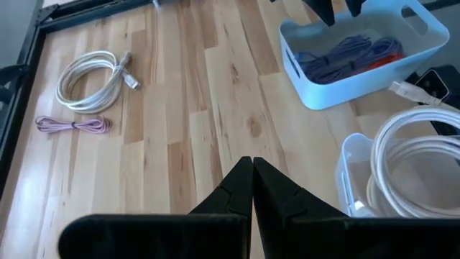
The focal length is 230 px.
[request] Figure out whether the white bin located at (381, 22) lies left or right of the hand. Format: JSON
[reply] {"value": "right"}
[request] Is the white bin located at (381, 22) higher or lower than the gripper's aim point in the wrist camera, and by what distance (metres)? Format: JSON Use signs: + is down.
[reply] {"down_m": -0.096}
